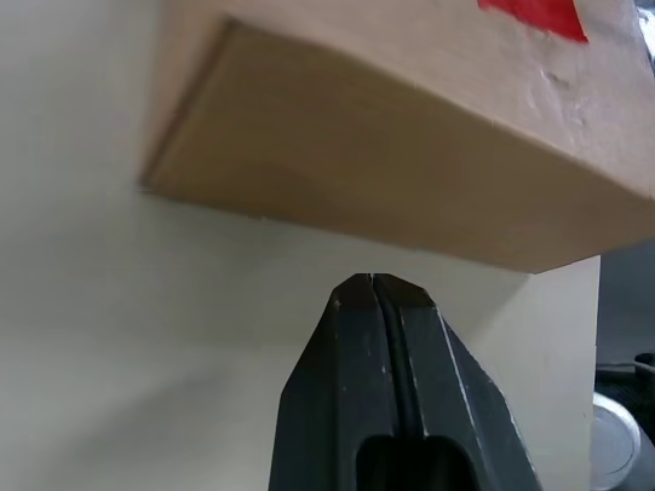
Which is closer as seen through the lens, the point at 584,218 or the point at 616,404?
the point at 584,218

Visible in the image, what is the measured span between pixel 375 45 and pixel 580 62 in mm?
70

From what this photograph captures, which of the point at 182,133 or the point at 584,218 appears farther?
the point at 584,218

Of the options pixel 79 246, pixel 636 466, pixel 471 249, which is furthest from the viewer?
pixel 636 466

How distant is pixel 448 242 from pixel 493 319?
34 mm

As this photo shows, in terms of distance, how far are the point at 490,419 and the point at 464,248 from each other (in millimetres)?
104

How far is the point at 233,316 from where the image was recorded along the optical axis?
0.113 m

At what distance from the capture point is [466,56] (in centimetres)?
9.7

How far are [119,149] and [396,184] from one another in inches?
2.57

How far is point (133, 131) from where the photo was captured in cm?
11.6

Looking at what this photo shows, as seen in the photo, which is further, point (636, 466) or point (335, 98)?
point (636, 466)

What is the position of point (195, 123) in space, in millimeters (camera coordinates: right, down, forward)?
(-25, -23, 90)

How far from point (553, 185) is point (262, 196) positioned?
0.238ft

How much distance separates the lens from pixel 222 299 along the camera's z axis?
0.113m

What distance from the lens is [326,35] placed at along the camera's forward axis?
7.6 centimetres

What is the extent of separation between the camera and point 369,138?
97mm

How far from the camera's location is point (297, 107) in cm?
8.6

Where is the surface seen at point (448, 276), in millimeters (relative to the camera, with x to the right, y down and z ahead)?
(40, 10, 160)

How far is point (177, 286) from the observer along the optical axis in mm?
110

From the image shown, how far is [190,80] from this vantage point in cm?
8.1

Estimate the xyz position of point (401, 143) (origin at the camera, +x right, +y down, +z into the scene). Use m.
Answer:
(0.015, -0.021, 0.100)

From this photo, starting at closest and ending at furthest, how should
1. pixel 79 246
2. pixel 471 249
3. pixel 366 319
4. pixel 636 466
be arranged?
pixel 366 319
pixel 79 246
pixel 471 249
pixel 636 466

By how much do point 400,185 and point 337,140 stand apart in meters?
0.025
